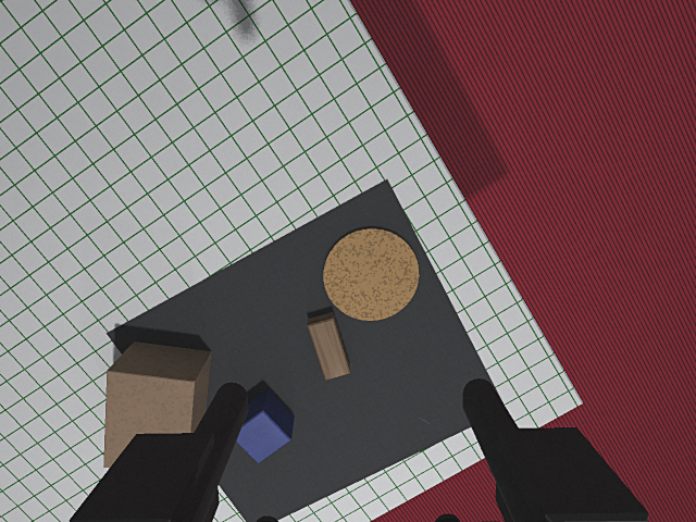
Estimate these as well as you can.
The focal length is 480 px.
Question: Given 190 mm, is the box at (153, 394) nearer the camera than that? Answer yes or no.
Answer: No.

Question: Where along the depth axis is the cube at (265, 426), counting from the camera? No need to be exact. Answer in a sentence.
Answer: The camera is separated from the cube at (265, 426) by 449 mm.

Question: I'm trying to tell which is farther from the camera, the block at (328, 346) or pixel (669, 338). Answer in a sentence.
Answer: Given the block at (328, 346) and pixel (669, 338), the farther one from the lens is pixel (669, 338).

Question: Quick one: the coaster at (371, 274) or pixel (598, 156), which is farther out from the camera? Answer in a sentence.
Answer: Between pixel (598, 156) and the coaster at (371, 274), the object deeper in the scene is pixel (598, 156).

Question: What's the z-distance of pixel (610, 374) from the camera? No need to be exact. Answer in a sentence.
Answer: Relative to the camera, pixel (610, 374) sits at a depth of 1446 mm.

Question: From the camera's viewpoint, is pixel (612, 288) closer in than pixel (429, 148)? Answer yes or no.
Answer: No.

